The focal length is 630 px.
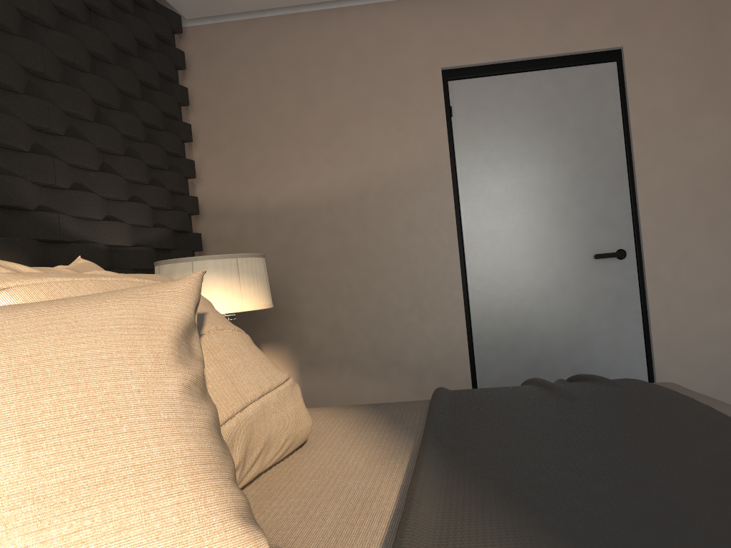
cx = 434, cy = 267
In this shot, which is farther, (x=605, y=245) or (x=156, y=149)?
(x=605, y=245)

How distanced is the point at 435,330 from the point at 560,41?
68.5 inches

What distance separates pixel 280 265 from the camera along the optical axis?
11.7ft

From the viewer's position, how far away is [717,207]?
3.39 metres

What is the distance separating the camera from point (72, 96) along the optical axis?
2.38 metres

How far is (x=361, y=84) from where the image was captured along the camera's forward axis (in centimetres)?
353

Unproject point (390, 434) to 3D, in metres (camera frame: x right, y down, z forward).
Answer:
(-0.09, 0.36, 1.34)

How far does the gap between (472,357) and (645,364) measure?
3.12 ft

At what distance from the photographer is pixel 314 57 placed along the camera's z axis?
355 centimetres

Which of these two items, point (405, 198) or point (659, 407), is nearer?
point (659, 407)

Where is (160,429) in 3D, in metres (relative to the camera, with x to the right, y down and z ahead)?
(-0.30, 0.18, 0.68)

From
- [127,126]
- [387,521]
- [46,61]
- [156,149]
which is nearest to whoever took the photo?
[387,521]

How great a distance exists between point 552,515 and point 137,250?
8.12ft

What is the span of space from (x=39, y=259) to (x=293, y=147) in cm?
165

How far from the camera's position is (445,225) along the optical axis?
3492 millimetres

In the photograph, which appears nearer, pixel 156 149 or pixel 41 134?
pixel 41 134

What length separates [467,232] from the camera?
354 cm

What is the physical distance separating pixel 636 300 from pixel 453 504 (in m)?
2.83

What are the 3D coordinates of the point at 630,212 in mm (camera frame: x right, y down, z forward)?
(1085, -307, 3472)

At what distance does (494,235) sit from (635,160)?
865 millimetres

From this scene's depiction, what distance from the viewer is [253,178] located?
11.7ft

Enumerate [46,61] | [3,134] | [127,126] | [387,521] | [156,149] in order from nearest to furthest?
[387,521] → [3,134] → [46,61] → [127,126] → [156,149]

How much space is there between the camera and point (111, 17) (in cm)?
275
